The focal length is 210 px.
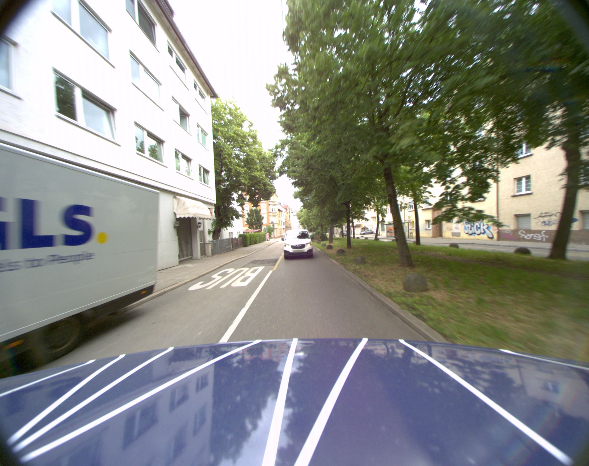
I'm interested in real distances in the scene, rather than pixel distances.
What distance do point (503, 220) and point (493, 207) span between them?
1536 millimetres

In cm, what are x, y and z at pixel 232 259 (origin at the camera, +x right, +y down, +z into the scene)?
(-440, 166, 1435)

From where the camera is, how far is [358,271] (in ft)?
24.9

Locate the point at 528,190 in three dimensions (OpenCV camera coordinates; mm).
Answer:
(18900, -3618, 16813)

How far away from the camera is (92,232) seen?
3227 millimetres

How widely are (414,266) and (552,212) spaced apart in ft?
54.2

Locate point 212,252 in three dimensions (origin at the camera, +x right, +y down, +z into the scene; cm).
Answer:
(-658, 133, 1631)

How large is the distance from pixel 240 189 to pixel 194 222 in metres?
12.6

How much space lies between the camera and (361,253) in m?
11.7

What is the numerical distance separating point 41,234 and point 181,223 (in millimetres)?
11557

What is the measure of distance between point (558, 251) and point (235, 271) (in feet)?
39.3

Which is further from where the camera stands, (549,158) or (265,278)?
(549,158)

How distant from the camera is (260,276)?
8.41m

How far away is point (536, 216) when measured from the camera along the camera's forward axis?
52.1ft

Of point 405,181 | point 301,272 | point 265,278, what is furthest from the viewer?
point 405,181

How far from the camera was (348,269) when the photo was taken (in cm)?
804

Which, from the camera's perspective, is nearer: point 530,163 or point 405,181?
point 405,181

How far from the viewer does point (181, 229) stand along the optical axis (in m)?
11.6

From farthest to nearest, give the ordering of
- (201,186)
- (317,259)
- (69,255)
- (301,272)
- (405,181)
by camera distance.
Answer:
(201,186) → (405,181) → (317,259) → (301,272) → (69,255)

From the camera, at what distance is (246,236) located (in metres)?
26.4

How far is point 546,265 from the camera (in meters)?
6.01

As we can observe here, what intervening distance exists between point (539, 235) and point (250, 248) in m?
25.5

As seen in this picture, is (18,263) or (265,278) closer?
(18,263)
